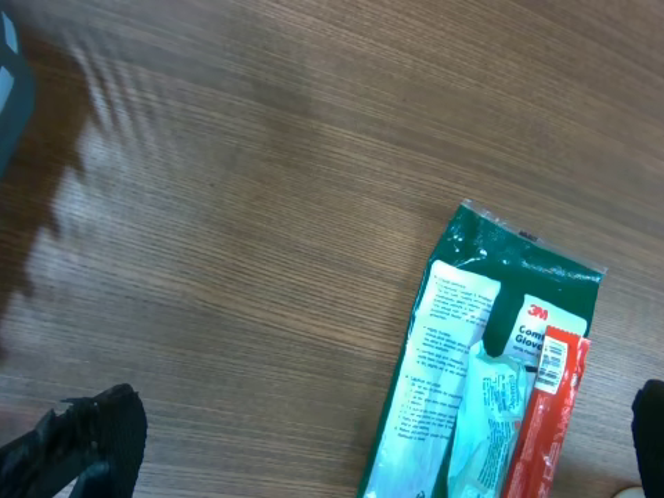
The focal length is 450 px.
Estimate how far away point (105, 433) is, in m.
0.077
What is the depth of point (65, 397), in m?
0.249
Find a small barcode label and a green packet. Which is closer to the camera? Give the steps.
Small barcode label: at (554, 357), depth ≈ 27.9 cm
Green packet: at (504, 288), depth ≈ 31.3 cm
Depths: 27.9 < 31.3
Closer: small barcode label
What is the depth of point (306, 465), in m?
0.282
